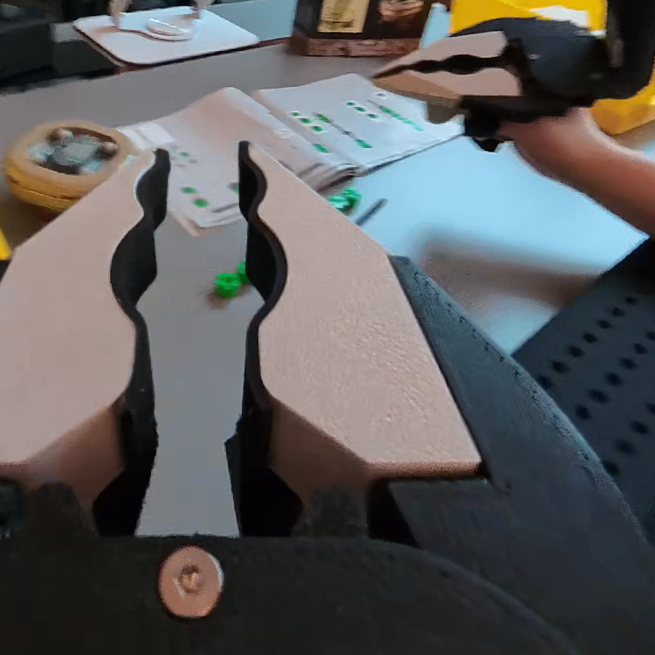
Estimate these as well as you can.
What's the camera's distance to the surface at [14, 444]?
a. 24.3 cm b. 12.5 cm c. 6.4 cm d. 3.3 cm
c. 6.4 cm
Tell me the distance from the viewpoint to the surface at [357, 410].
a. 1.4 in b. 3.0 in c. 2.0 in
b. 3.0 in
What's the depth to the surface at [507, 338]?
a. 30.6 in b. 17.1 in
b. 17.1 in
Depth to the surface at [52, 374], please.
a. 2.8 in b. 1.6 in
a. 2.8 in
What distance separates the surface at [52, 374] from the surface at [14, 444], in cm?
1.1 cm.
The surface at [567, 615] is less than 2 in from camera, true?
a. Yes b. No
b. No
